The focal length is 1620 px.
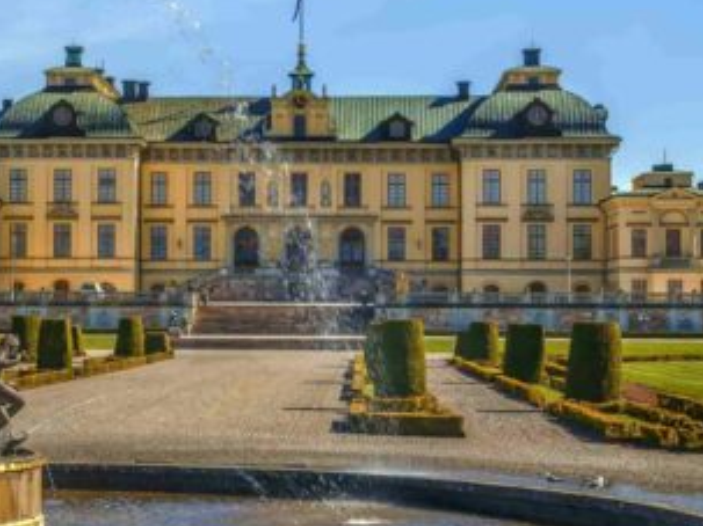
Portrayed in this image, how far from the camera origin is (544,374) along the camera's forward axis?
42.0 m

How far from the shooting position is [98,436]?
26982mm

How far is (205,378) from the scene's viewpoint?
42134 millimetres

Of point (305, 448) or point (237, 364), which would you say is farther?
point (237, 364)

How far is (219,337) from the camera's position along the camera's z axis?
6464cm

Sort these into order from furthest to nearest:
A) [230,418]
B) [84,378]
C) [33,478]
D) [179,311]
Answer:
1. [179,311]
2. [84,378]
3. [230,418]
4. [33,478]

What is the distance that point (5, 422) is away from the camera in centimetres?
1588

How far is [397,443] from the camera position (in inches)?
1052

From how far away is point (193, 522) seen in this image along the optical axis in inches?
739

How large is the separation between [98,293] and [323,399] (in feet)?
136

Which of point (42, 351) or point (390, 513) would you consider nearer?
point (390, 513)

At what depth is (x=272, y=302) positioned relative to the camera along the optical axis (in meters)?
74.9

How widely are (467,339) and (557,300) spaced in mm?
23108

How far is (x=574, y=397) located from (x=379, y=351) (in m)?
4.94

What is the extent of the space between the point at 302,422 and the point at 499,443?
4656mm

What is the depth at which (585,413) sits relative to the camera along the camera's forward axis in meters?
30.1

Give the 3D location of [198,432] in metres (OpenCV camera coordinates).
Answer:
(-2.66, 2.93, 28.16)

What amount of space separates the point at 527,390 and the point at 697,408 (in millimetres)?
6264

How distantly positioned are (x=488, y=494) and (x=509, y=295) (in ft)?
191

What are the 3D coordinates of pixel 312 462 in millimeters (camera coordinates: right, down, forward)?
(-574, 2846, 23344)

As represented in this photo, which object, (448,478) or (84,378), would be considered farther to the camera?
(84,378)

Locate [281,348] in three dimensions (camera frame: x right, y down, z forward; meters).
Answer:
(-2.60, 3.19, 60.45)

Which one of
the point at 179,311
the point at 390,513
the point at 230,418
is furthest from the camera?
the point at 179,311
